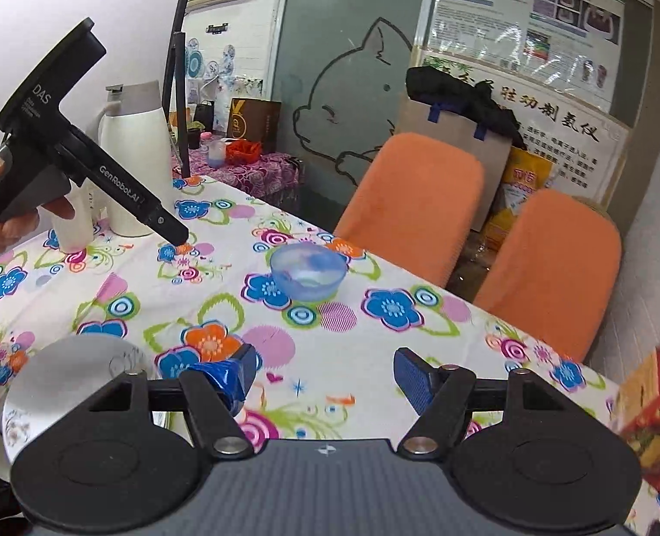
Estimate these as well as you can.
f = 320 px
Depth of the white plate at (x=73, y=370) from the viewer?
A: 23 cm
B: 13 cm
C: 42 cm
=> A
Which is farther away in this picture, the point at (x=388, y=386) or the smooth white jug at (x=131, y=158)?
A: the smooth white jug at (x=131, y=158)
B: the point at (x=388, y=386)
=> A
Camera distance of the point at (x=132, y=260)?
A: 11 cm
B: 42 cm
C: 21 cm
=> B
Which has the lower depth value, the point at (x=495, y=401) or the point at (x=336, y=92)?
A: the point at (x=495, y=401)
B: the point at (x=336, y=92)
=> A
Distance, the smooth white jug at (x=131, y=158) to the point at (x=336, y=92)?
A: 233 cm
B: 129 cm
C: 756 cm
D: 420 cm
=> B
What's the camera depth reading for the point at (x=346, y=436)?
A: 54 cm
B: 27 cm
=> B
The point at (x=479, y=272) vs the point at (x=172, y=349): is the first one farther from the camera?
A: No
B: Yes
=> B
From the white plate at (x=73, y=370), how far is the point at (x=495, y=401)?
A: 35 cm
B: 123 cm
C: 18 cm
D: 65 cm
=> A
